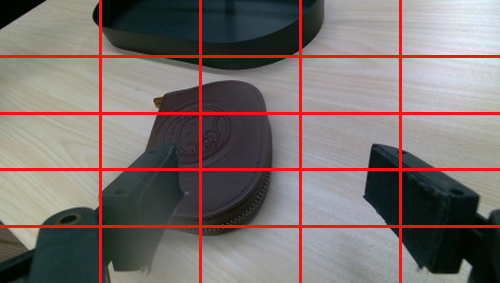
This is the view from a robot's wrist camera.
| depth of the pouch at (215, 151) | 6.1 in. |
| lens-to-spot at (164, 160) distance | 3.4 in. |
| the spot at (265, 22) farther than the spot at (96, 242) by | 8.4 in. |
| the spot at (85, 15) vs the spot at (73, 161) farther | The spot at (85, 15). |
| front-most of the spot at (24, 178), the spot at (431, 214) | The spot at (431, 214). |
